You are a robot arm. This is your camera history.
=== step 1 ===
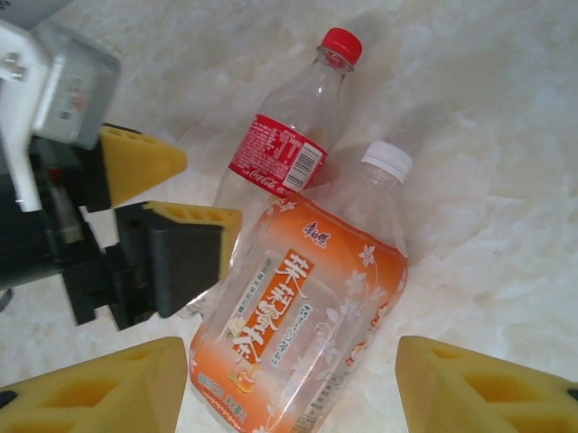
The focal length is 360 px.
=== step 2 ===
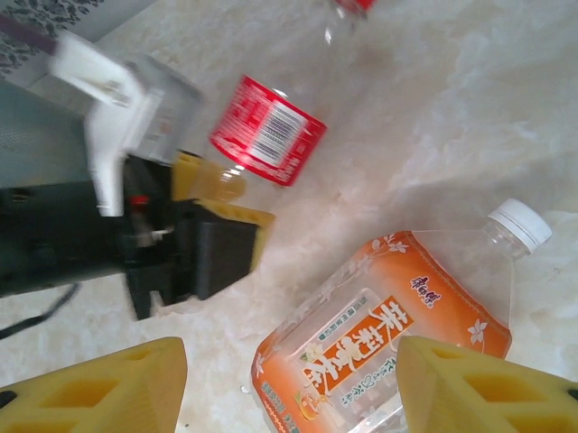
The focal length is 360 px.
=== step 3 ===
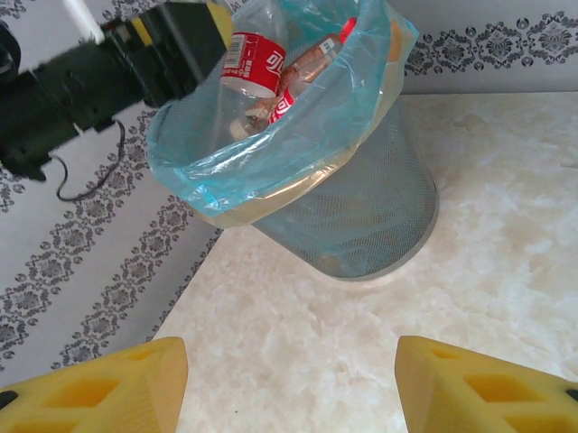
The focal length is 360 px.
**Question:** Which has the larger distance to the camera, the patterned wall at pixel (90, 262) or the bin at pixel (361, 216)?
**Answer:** The patterned wall

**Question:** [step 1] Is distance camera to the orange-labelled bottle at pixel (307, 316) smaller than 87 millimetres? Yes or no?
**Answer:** No

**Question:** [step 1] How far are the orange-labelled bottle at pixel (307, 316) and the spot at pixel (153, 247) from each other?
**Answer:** 91 millimetres

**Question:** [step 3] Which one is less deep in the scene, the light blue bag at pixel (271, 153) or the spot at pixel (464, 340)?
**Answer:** The light blue bag at pixel (271, 153)

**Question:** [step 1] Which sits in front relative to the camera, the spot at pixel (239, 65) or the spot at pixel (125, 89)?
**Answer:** The spot at pixel (239, 65)

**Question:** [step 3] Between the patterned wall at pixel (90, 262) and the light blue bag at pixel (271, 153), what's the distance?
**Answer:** 509 millimetres

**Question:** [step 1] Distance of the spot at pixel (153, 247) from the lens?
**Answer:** 162 millimetres

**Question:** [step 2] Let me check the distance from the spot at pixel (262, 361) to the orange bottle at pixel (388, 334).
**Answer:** 85 millimetres

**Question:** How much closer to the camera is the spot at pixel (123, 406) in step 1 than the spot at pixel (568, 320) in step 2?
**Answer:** 154 millimetres

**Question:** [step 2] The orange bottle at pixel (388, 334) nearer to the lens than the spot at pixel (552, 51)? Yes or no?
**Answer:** Yes

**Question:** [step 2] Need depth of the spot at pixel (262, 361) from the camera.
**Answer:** 229 millimetres

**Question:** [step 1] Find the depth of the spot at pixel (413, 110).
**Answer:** 268 millimetres

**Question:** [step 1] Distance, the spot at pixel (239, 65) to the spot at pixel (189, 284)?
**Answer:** 245 millimetres

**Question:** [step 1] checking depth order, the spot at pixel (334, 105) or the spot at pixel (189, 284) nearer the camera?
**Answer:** The spot at pixel (189, 284)

